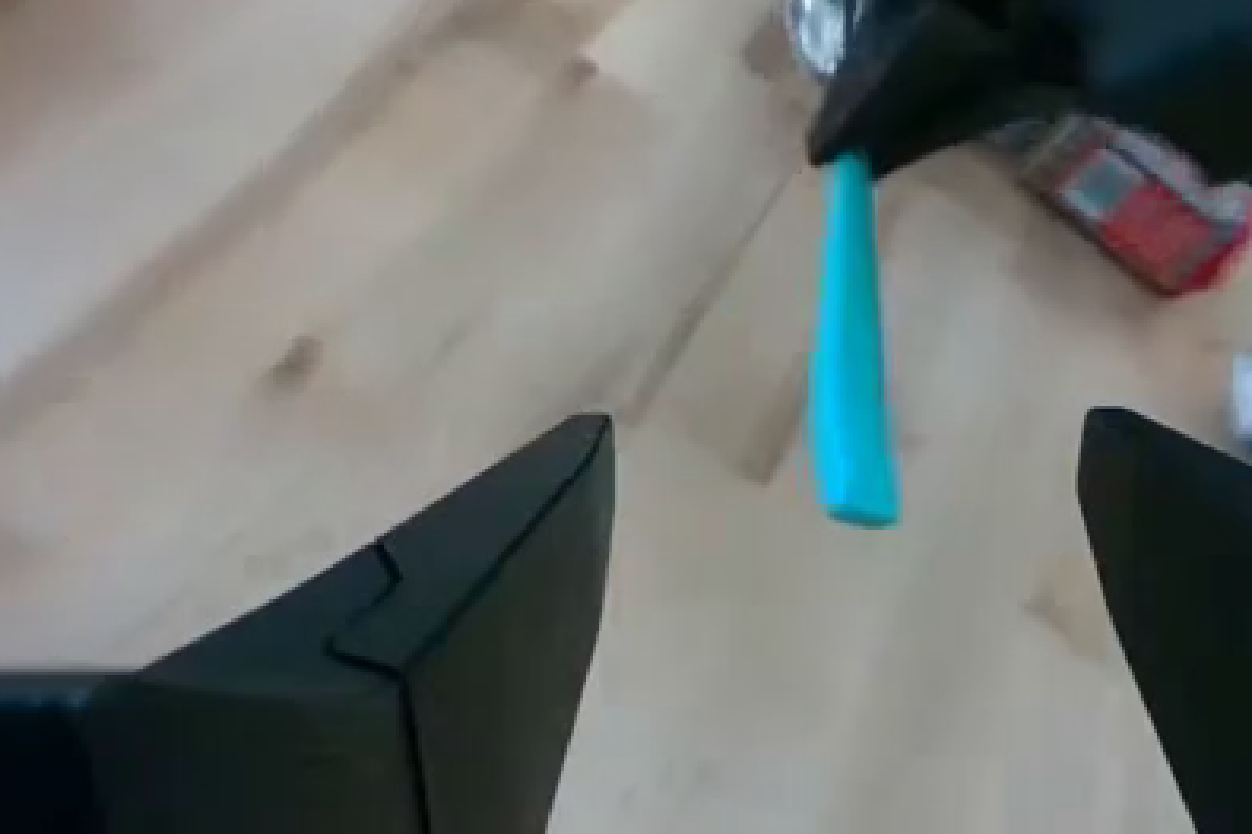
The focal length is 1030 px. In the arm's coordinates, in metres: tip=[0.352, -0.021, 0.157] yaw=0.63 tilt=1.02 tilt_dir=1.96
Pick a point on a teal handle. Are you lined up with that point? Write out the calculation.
Teal handle: at (847, 375)
Where the gripper would land if it went straight down: (536, 757)
Gap right in the image ≈ 0.052 m
Gap up in the image ≈ 0.077 m
Image right, in the arm's axes = (cos(yaw), sin(yaw)) = (cos(0.63), sin(0.63)) = (0.808, 0.589)
Image up, in the arm's axes = (-sin(yaw), cos(yaw)) = (-0.589, 0.808)
Move = gap right · image right + gap up · image up = 0.052 · (0.808, 0.589) + 0.077 · (-0.589, 0.808) = (-0.003, 0.093) m
Target = tip + move = (0.352, -0.021) + (-0.003, 0.093) = (0.349, 0.072) m
Distance to move = √((-0.003)² + 0.093²) = 0.093 m
Lined up (within 0.02 m)? 0.093 ≥ 0.02, so no
